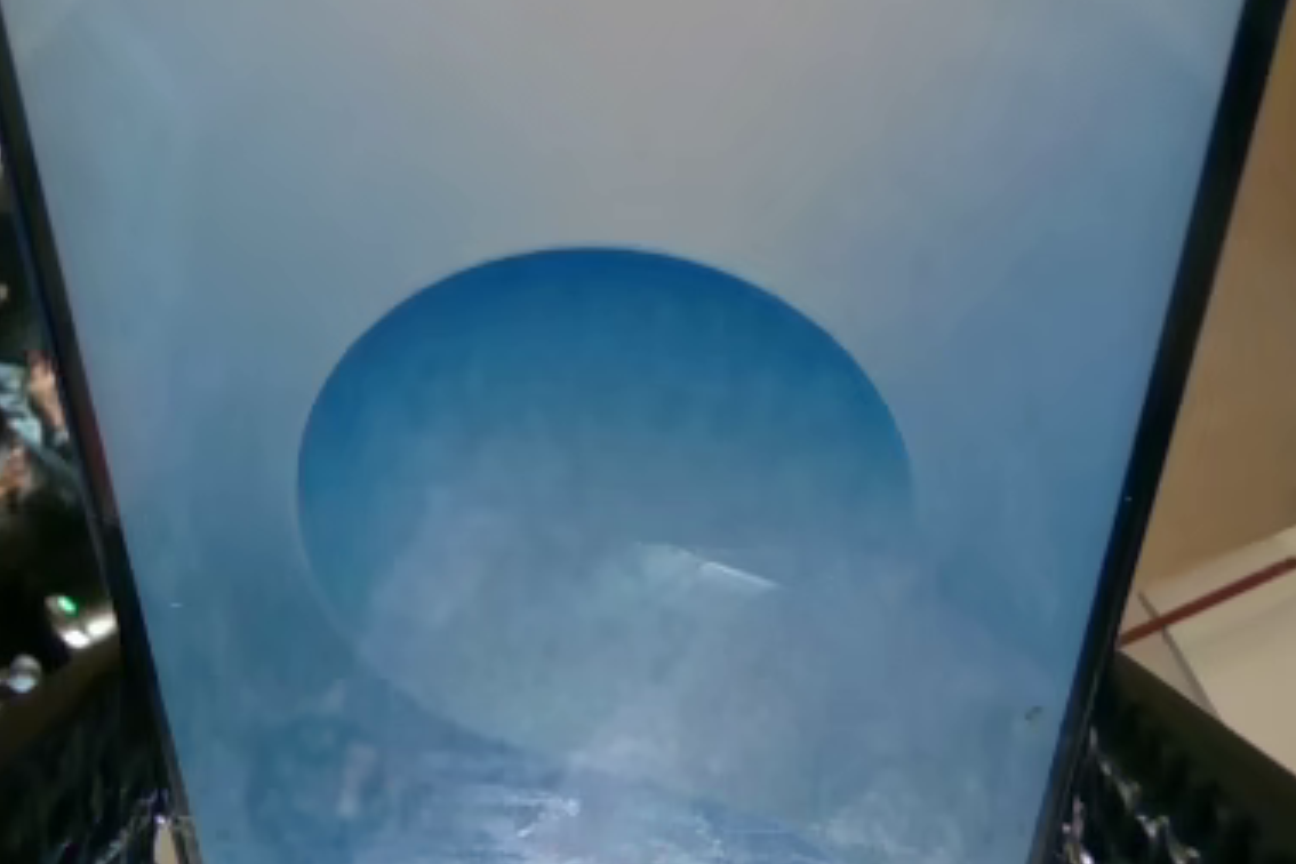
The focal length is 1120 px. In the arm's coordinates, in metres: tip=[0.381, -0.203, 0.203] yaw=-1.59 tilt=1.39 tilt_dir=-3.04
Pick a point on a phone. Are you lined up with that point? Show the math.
Phone: pixel (625, 118)
Going straight down, the gripper lands at: (610, 704)
Error right in the image ≈ 0.030 m
Error up in the image ≈ 0.015 m
Image right, in the arm's axes = (cos(yaw), sin(yaw)) = (cos(-1.59), sin(-1.59)) = (-0.019, -1.000)
Image up, in the arm's axes = (-sin(yaw), cos(yaw)) = (1.000, -0.019)
Move = error right × image right + error up × image up = 0.030 × (-0.019, -1.000) + 0.015 × (1.000, -0.019) = (0.014, -0.030) m
New position = tip + move = (0.381, -0.203) + (0.014, -0.030) = (0.395, -0.233) m
Distance to move = √(0.014² + (-0.030)²) = 0.033 m
Lined up (within 0.02 m)? 0.033 ≥ 0.02, so no
